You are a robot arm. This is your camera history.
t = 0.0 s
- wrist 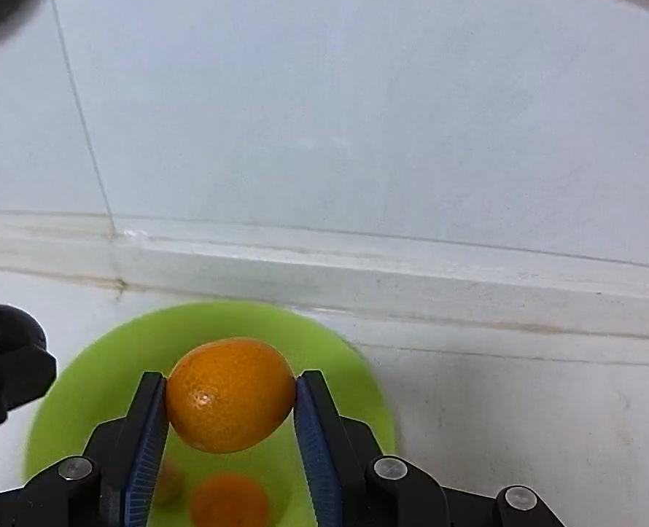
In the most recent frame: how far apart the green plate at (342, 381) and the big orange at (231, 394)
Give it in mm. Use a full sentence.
The distance separating the green plate at (342, 381) and the big orange at (231, 394) is roughly 169 mm.

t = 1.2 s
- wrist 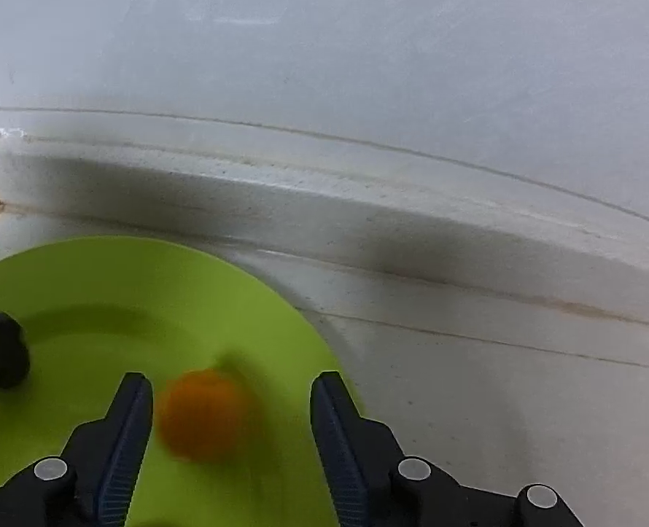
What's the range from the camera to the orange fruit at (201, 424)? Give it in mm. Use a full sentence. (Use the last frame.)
In camera coordinates, the orange fruit at (201, 424) has a depth of 142 mm.

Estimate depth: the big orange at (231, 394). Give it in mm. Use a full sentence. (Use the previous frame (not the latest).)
The big orange at (231, 394) appears at a camera distance of 110 mm.

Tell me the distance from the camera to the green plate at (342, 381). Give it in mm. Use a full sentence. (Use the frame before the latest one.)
The distance between the camera and the green plate at (342, 381) comes out to 270 mm.

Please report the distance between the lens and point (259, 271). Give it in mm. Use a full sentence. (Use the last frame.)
From the look of it, point (259, 271) is 212 mm from the camera.

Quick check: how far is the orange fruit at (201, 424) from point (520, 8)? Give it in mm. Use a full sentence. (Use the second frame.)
The real-world distance between the orange fruit at (201, 424) and point (520, 8) is approximately 181 mm.

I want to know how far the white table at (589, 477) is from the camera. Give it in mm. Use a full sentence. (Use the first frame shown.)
Relative to the camera, the white table at (589, 477) sits at a depth of 231 mm.

